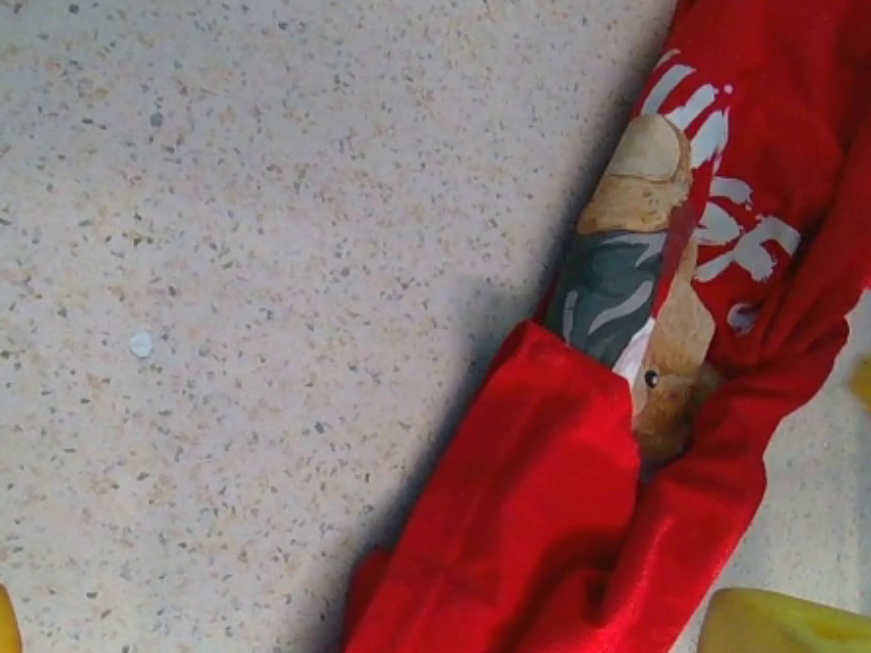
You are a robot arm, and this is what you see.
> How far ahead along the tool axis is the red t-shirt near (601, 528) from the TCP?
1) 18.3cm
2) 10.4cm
1) 18.3cm
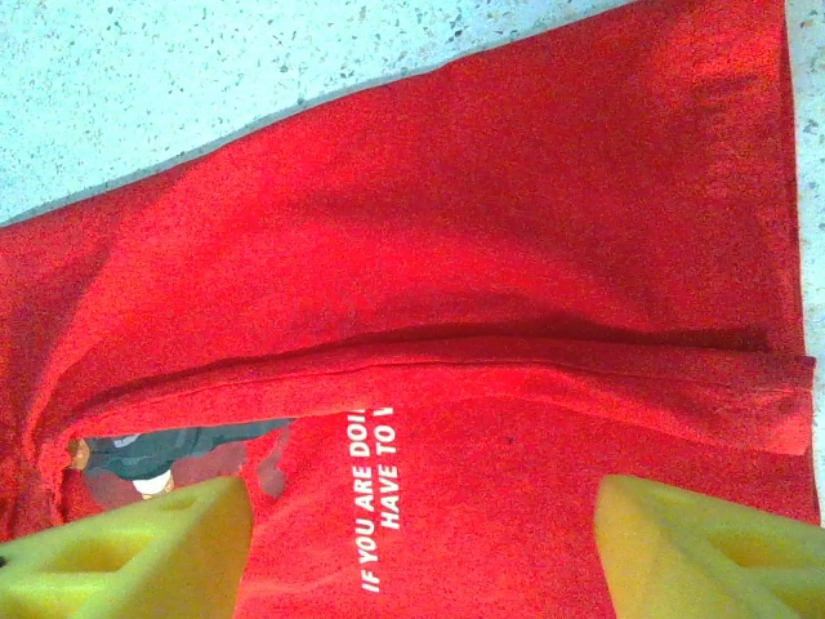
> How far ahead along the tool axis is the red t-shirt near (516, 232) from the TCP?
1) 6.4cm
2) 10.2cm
2) 10.2cm
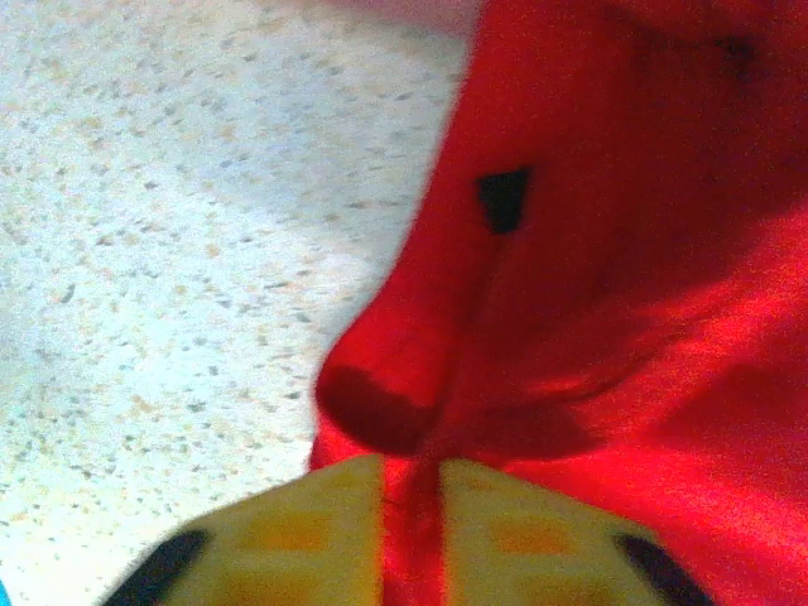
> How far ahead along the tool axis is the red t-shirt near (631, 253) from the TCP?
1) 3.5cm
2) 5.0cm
2) 5.0cm
